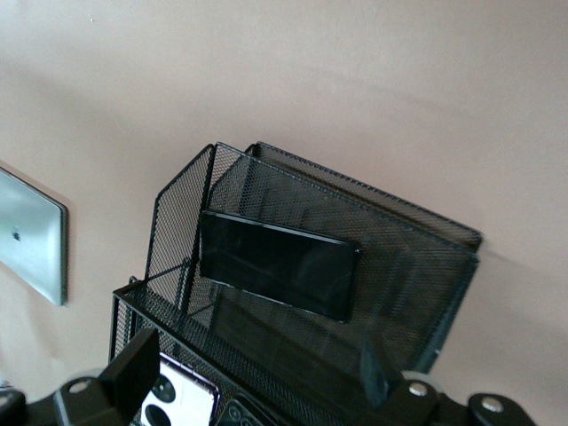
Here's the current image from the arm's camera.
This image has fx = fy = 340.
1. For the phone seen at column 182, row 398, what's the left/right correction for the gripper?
Left 80 mm
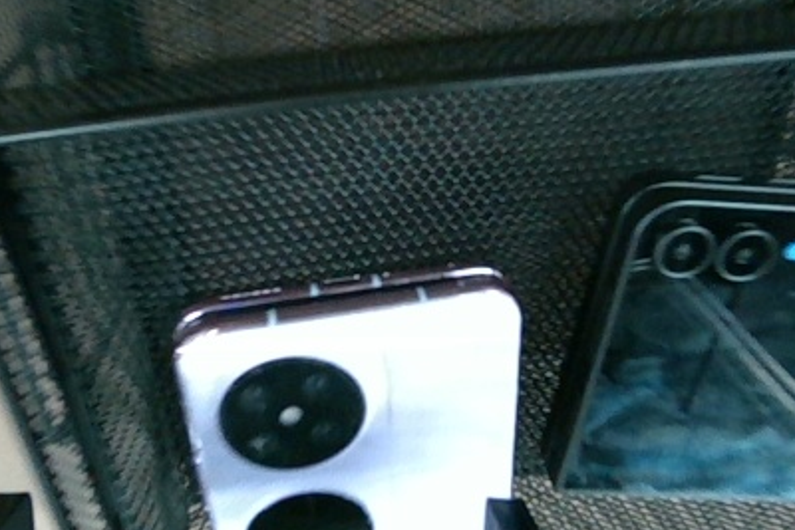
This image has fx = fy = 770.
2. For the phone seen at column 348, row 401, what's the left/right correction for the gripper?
Right 18 mm
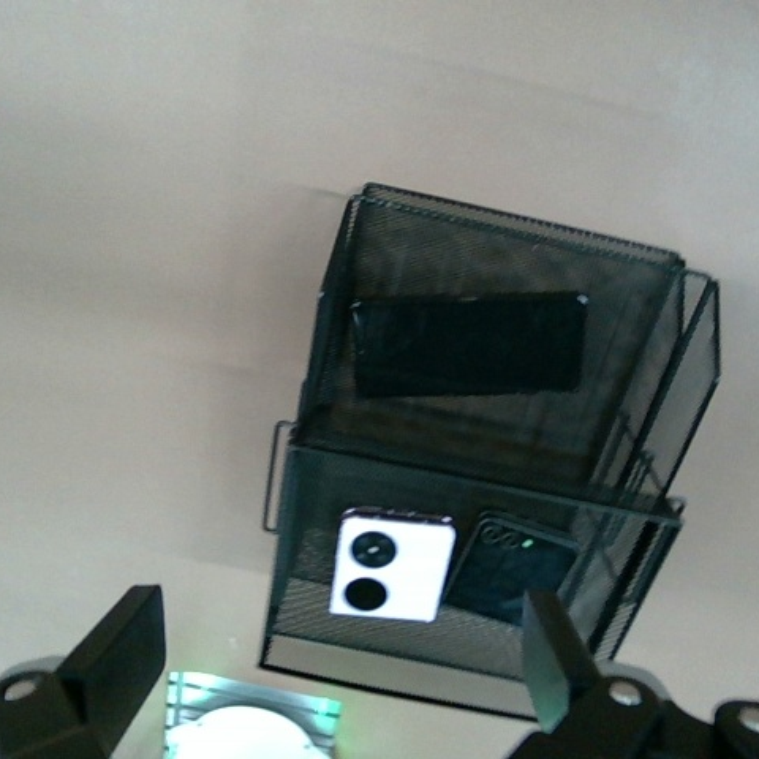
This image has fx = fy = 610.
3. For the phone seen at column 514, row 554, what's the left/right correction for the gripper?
Right 98 mm
